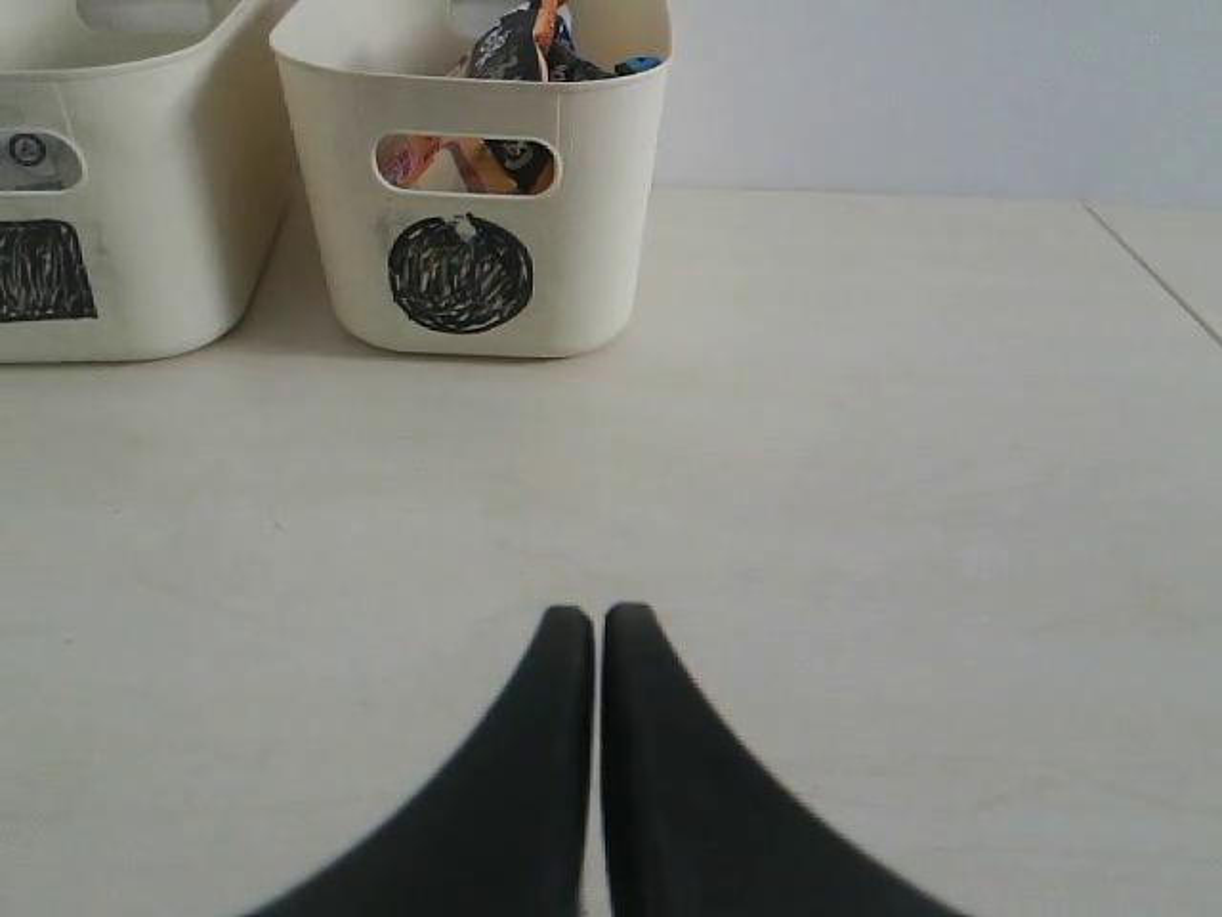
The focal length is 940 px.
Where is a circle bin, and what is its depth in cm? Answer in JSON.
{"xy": [566, 258], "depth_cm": 43.6}
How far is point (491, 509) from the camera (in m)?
0.386
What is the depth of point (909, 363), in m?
0.485
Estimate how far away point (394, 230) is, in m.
0.429
